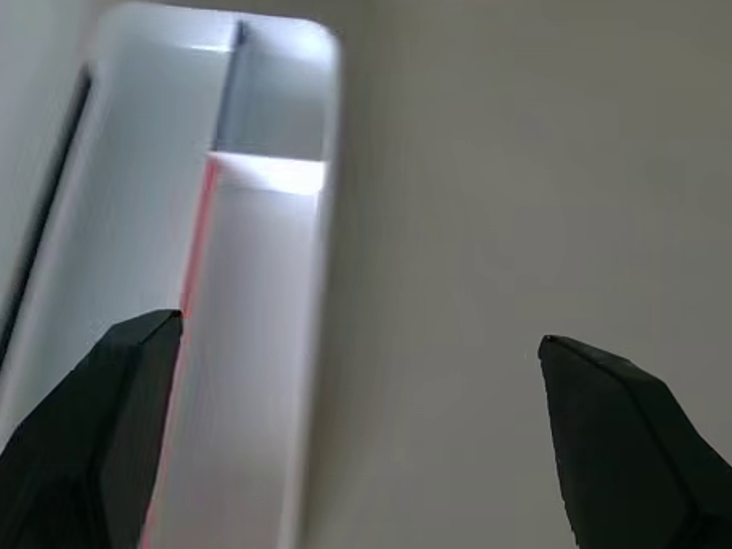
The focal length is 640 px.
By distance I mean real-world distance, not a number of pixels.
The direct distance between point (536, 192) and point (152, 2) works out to 16.6 cm.
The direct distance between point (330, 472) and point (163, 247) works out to 8.8 cm.
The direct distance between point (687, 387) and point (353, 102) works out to 14.6 cm.
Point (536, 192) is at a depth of 22.0 cm.
